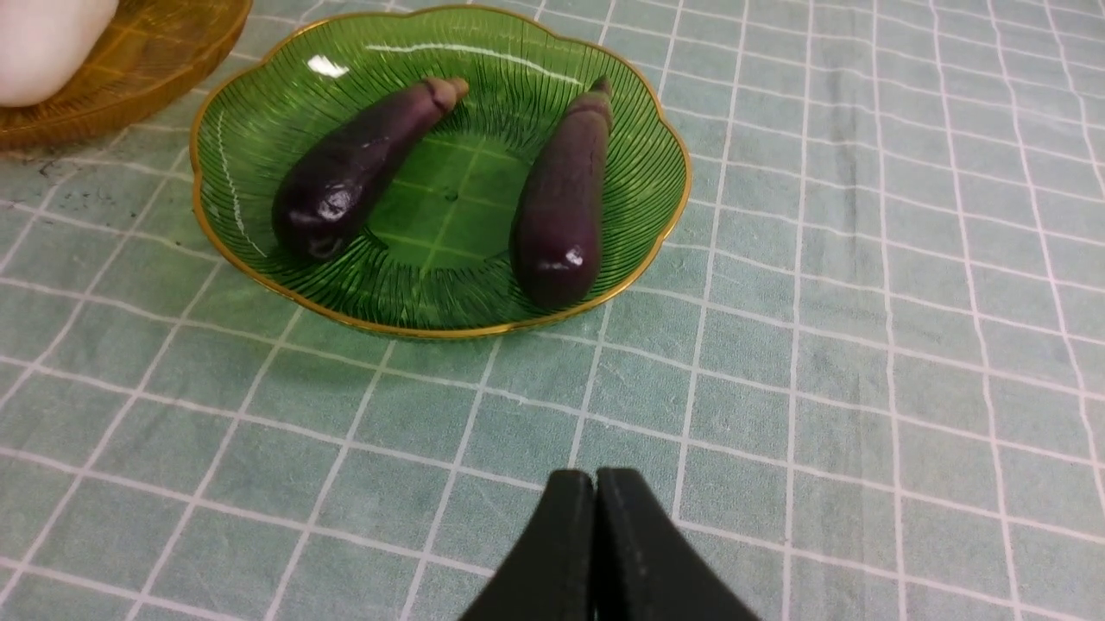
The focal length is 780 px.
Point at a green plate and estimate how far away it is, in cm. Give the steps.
Pixel: (419, 281)
Opposite edges: (195, 187), (689, 157)
Size in the image = sqrt((689 - 195)^2 + (187 - 157)^2) = 495 px
True size: about 24.6 cm
Depth = focal length * true size / size in the image = 780 * 24.6 / 495 = 38.8 cm
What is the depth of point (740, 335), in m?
0.393
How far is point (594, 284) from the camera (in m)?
0.381
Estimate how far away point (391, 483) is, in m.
0.326
